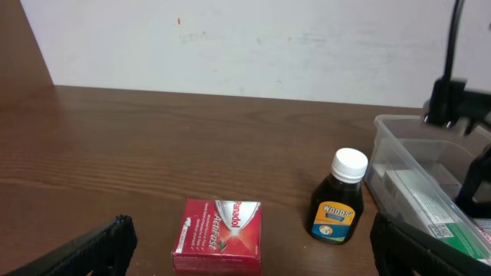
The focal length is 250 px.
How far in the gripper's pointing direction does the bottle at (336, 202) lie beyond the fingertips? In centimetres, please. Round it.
Roughly 12 centimetres ahead of the tips.

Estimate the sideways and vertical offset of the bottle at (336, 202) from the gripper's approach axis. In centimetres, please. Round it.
The alignment correction needed for the bottle at (336, 202) in the tool frame is 9 centimetres to the right and 9 centimetres down.

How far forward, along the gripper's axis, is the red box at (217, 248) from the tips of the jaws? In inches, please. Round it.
Roughly 4 inches ahead of the tips.

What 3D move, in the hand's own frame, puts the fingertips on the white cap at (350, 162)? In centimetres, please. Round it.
Move the gripper 10 centimetres to the right, 5 centimetres down and 13 centimetres forward.

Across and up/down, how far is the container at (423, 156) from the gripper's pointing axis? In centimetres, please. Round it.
The sideways and vertical offset from the gripper's axis to the container at (423, 156) is 26 centimetres to the right and 11 centimetres down.

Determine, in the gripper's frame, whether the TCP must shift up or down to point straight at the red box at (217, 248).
For pointing at the red box at (217, 248), the required vertical shift in the gripper's own frame is down.

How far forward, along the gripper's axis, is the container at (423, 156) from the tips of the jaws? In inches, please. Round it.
10 inches.

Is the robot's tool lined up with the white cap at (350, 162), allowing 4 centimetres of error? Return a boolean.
False

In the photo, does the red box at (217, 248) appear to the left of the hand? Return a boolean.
True

